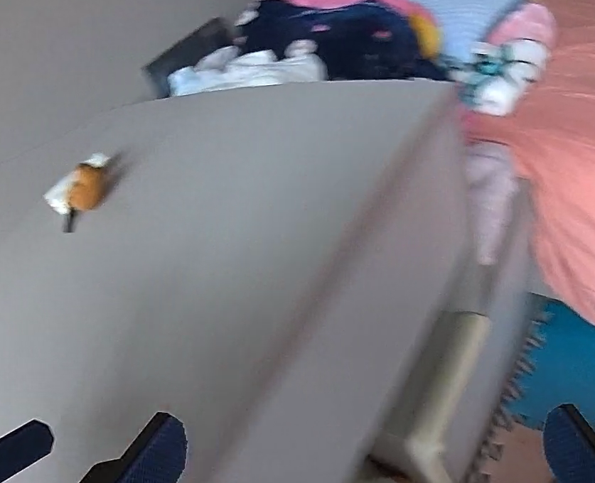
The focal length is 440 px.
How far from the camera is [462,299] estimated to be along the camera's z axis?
47.5 centimetres

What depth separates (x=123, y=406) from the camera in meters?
0.211

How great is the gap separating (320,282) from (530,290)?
71.8cm

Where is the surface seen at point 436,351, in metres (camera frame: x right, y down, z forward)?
(0.162, 0.128, 0.479)

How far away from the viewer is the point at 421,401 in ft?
1.463

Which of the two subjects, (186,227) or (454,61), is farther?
(454,61)

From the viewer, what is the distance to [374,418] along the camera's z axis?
31.0 cm

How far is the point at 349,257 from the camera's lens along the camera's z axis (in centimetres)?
23.5

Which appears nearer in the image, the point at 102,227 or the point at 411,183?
the point at 411,183

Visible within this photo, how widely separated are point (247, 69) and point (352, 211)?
1.285 feet

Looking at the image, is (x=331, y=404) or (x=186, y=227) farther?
(x=186, y=227)

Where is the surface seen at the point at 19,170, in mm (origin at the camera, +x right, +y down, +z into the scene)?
(-370, -103, 489)

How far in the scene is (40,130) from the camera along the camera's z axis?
1.644ft

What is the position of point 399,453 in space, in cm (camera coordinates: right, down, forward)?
(11.8, 25.5, 47.1)

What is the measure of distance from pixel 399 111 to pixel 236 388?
218 mm

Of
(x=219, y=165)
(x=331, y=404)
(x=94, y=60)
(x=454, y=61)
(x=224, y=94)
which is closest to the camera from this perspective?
(x=331, y=404)

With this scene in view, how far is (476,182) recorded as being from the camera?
1.890 ft

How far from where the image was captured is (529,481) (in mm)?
641

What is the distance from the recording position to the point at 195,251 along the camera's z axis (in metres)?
0.276

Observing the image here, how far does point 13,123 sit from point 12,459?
1.554ft

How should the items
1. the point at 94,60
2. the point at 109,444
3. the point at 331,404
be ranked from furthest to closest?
the point at 94,60, the point at 331,404, the point at 109,444

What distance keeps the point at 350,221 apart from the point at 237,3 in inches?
24.86

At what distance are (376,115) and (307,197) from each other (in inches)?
3.53
